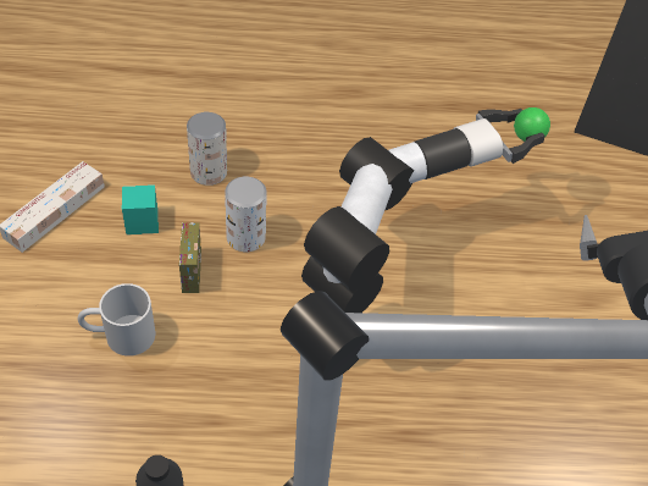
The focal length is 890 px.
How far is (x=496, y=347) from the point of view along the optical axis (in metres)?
0.855

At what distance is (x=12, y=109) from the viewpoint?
65.15 inches

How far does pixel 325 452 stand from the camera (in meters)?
0.945

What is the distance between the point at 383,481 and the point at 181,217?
1.867 feet

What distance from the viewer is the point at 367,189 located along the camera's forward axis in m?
1.277

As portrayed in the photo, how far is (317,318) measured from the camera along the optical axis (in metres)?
0.770

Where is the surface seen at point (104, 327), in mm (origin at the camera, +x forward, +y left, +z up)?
(1316, 328, -127)

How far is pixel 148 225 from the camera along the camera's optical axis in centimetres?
147.5

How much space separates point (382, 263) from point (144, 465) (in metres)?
0.410

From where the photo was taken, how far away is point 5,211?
1.502m

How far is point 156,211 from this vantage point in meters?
1.482

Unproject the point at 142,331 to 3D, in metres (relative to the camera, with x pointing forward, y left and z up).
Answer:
(1.309, 0.270, -0.131)

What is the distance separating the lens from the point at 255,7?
1.888 metres

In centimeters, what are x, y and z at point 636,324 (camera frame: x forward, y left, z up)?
(94.9, -33.0, -8.6)

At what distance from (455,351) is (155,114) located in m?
1.005
